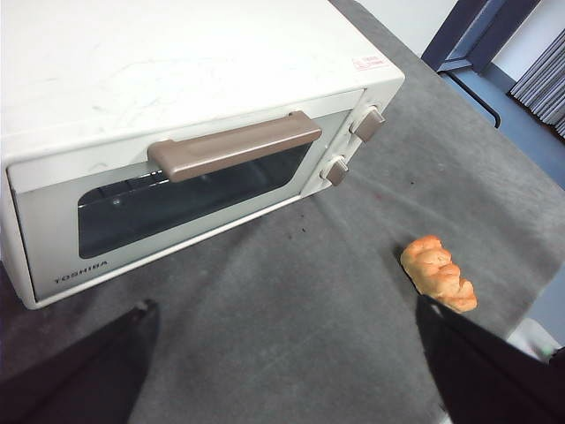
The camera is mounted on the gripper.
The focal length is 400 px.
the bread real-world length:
99 mm
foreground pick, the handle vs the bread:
The handle
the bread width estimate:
55 mm
